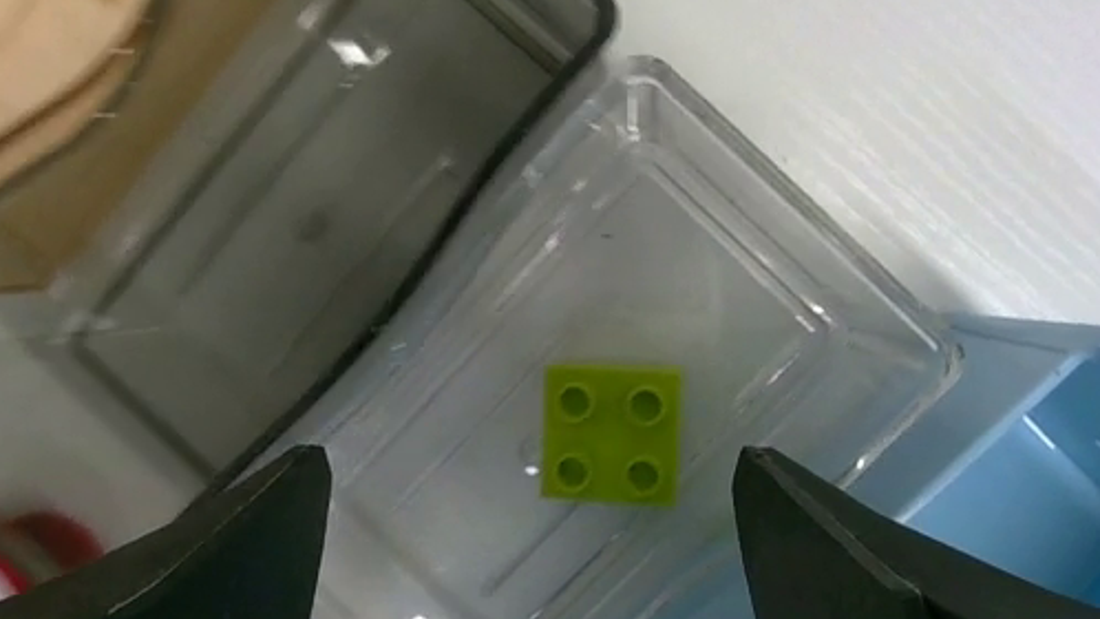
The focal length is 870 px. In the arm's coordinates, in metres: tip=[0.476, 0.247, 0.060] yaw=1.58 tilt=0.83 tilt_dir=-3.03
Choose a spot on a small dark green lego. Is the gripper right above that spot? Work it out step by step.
Small dark green lego: at (610, 416)
Going straight down, the gripper lands at: (557, 426)
Gap right in the picture: about 0.012 m
Gap up in the picture: about 0.003 m
Picture right, in the arm's axes = (cos(yaw), sin(yaw)) = (cos(1.58), sin(1.58)) = (-0.009, 1.000)
Picture up, in the arm's axes = (-sin(yaw), cos(yaw)) = (-1.000, -0.009)
Move = gap right * picture right + gap up * picture up = 0.012 * (-0.009, 1.000) + 0.003 * (-1.000, -0.009) = (-0.003, 0.012) m
Target = tip + move = (0.476, 0.247) + (-0.003, 0.012) = (0.473, 0.259) m
Distance to move = sqrt((-0.003)^2 + 0.012^2) = 0.012 m
Lined up (within 0.02 m)? 0.012 < 0.02, so yes
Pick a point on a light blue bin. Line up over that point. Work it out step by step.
Light blue bin: at (1067, 467)
Going straight down, the gripper lands at: (557, 426)
Gap right in the picture: about 0.121 m
Gap up in the picture: about -0.011 m
Picture right, in the arm's axes = (cos(yaw), sin(yaw)) = (cos(1.58), sin(1.58)) = (-0.009, 1.000)
Picture up, in the arm's axes = (-sin(yaw), cos(yaw)) = (-1.000, -0.009)
Move = gap right * picture right + gap up * picture up = 0.121 * (-0.009, 1.000) + (-0.011) * (-1.000, -0.009) = (0.010, 0.121) m
Target = tip + move = (0.476, 0.247) + (0.010, 0.121) = (0.486, 0.368) m
Distance to move = sqrt(0.010^2 + 0.121^2) = 0.121 m
Lined up before the move (within 0.02 m)? 0.121 >= 0.02, so no
